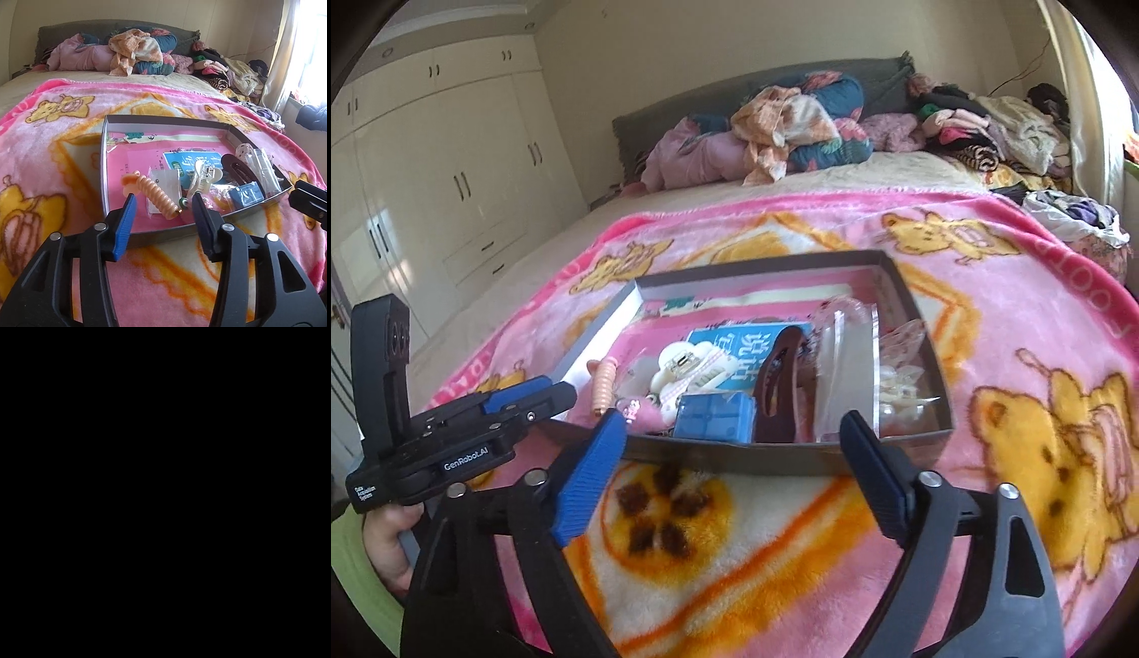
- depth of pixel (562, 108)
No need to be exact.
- 80 in.
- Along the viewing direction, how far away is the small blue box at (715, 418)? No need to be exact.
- 6 in.
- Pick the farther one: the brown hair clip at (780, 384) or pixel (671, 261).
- Pixel (671, 261).
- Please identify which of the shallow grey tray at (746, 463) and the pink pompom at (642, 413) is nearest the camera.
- The shallow grey tray.
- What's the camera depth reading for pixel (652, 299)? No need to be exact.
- 15 in.
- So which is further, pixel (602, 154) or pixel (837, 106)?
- Pixel (602, 154).
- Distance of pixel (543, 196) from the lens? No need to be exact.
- 86 in.
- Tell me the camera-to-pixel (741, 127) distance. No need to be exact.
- 41 in.
